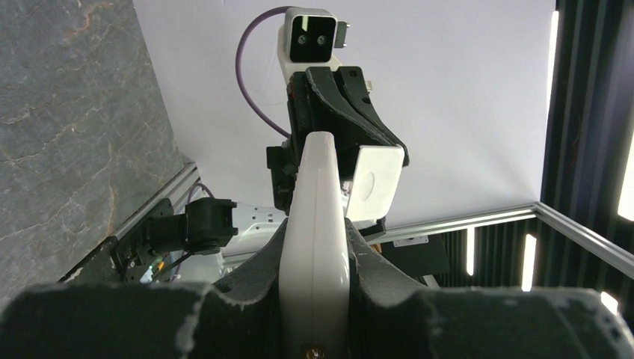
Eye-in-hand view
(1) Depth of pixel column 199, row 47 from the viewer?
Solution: 732 mm
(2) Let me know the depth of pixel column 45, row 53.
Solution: 397 mm
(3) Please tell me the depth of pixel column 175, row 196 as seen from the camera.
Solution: 684 mm
